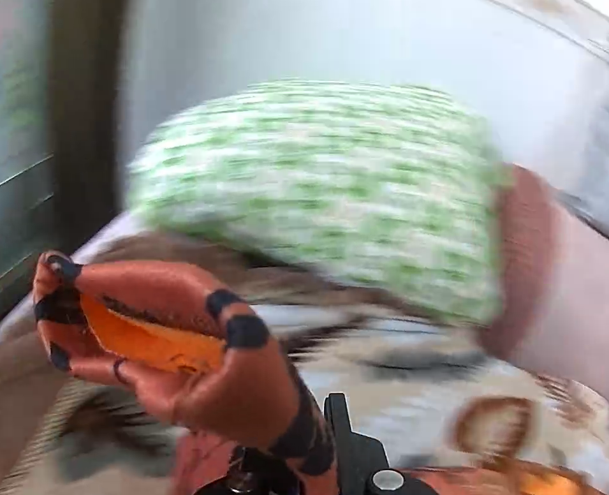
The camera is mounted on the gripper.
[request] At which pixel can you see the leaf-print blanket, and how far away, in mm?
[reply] [532, 407], 445 millimeters
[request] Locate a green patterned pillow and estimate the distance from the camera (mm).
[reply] [321, 197], 479 millimeters
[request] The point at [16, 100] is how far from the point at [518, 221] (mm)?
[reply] 931 millimeters
